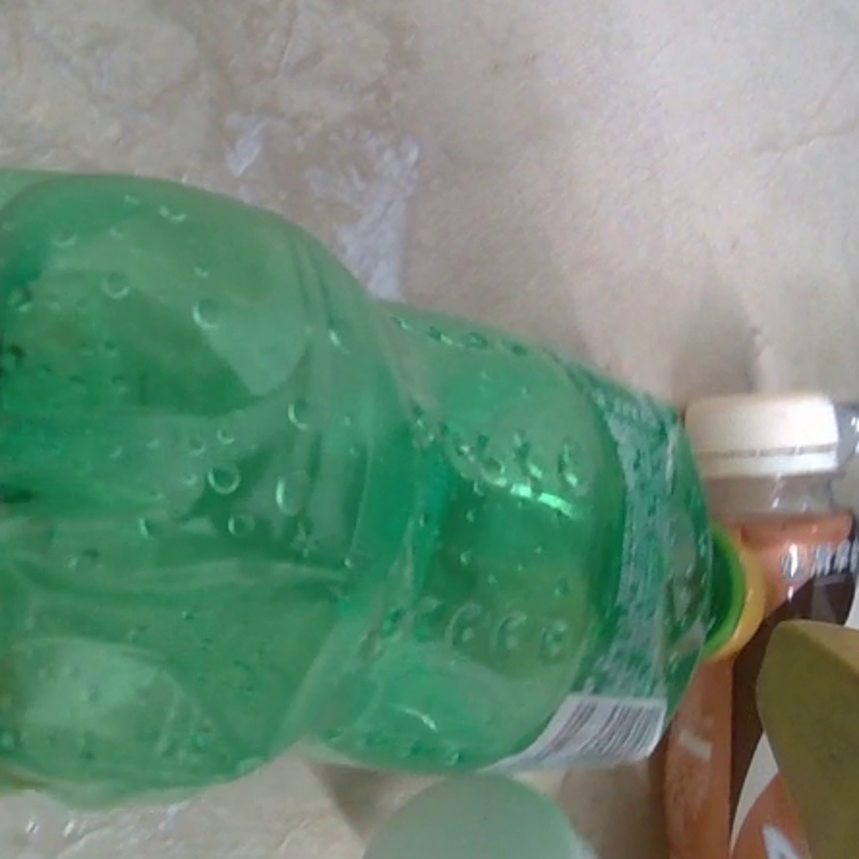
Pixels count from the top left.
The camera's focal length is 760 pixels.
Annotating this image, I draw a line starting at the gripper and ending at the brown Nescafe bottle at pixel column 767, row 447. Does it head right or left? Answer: right
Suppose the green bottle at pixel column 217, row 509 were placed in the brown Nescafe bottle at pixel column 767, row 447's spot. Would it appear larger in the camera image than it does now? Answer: no
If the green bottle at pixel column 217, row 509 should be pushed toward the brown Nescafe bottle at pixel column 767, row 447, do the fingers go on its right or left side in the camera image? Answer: left
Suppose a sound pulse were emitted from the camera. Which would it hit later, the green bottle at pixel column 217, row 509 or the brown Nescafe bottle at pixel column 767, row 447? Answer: the brown Nescafe bottle
